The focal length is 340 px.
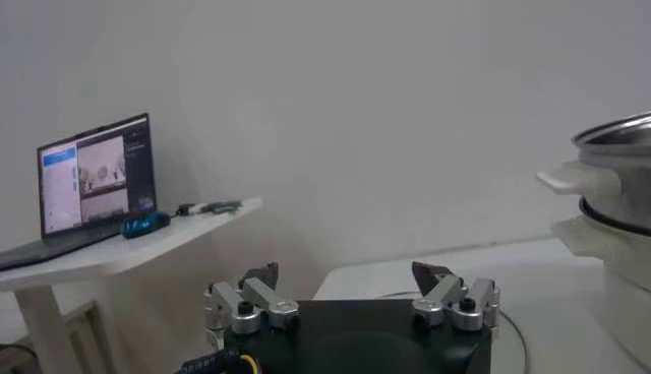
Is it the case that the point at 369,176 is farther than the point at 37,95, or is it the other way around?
the point at 37,95

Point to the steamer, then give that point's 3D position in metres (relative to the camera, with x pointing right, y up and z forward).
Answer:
(608, 214), at (0.249, -0.022, 0.293)

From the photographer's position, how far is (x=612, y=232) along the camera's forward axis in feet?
0.940

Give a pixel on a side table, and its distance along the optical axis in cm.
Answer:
[122, 252], 39.9 cm

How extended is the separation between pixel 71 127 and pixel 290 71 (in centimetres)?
61.2

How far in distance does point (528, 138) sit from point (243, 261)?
2.200 feet

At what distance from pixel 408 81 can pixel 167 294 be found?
2.598 ft

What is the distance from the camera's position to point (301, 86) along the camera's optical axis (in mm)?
703

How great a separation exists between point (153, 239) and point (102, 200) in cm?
37.6

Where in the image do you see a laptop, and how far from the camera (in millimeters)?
(94, 181), 732 millimeters

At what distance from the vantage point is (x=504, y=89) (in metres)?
0.615

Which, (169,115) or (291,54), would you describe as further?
(169,115)

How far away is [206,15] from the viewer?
2.369 ft

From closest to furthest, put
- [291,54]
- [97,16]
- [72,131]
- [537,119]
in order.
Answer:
[537,119], [291,54], [97,16], [72,131]

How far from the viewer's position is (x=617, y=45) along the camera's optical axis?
55.8cm

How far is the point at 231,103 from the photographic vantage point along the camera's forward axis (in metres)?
0.746

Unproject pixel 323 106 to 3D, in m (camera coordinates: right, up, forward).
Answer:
(-0.010, 0.176, 0.700)

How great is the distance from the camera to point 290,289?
803mm

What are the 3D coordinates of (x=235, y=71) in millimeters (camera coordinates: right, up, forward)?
(-204, 260, 731)

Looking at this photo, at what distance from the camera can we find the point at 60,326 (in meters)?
0.650
